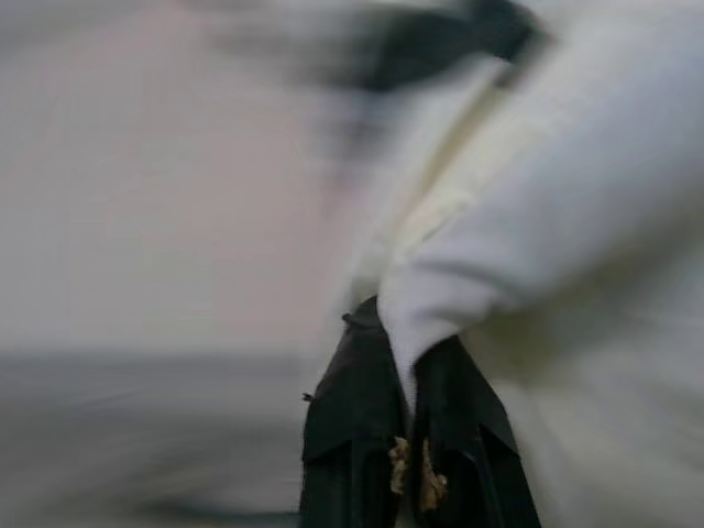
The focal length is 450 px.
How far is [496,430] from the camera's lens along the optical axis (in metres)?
0.07

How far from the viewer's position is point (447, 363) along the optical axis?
0.07 m

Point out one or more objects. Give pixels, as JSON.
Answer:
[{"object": "cream fabric", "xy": [549, 253]}]

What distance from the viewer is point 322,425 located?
0.227 feet

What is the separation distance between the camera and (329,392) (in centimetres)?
7.3

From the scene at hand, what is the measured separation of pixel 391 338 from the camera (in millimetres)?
76

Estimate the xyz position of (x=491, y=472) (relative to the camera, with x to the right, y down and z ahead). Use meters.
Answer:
(0.021, 0.032, 0.065)

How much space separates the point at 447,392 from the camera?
0.07 m

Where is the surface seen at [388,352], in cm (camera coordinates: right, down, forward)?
(0.7, 1.6, 7.5)

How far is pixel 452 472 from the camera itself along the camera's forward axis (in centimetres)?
6.4

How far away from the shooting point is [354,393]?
0.233 feet
